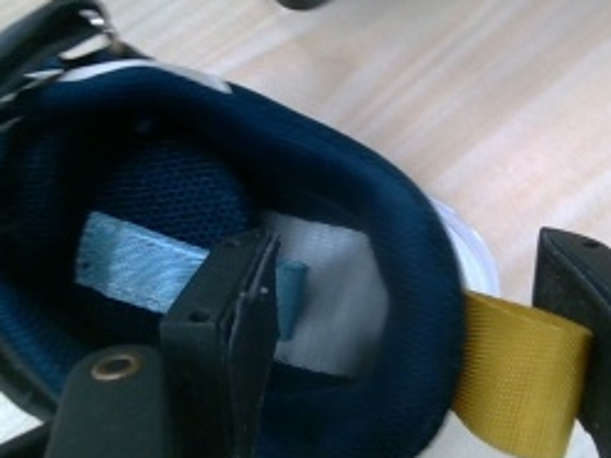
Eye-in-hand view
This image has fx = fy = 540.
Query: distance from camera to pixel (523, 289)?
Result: 18.3 centimeters from the camera.
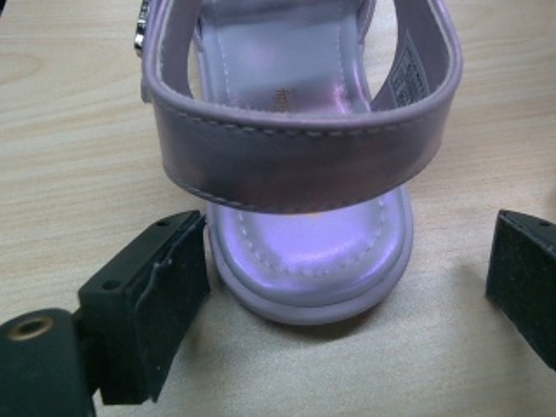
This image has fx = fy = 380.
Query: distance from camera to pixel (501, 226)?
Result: 7.9 centimeters from the camera.
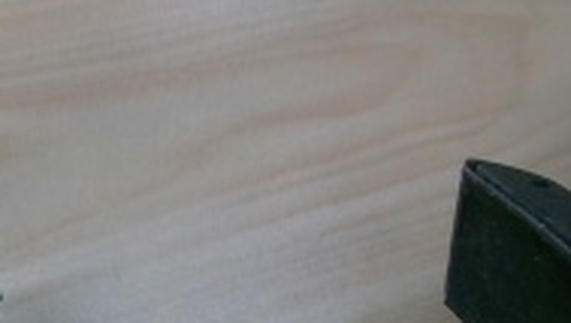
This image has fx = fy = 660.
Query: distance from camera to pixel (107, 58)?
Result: 14.6 centimeters from the camera.
